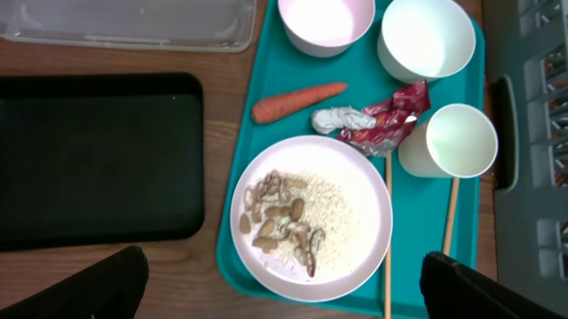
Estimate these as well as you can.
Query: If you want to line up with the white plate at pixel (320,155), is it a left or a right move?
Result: right
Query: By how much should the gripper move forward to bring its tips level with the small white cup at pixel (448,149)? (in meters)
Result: 0.242m more.
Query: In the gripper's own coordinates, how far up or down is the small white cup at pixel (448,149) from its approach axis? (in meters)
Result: The TCP, moving up or down in gripper coordinates to center on the small white cup at pixel (448,149), needs to go 0.066m down.
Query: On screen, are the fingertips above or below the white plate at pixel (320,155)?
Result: The fingertips appear below the white plate at pixel (320,155) in the photo.
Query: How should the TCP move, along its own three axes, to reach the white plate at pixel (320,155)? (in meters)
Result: In the tool frame, the offset from the fingertips to the white plate at pixel (320,155) is 0.044m to the right, 0.076m down and 0.245m forward.
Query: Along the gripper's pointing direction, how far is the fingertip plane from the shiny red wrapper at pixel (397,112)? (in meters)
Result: About 0.276m along the axis.
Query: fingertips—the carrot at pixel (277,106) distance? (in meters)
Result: 0.264m, roughly.
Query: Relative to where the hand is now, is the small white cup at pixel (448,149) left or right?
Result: Pretty sure it's right.
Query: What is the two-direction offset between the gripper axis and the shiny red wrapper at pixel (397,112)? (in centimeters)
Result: The gripper should go 13.9cm to the right and 3.1cm down.
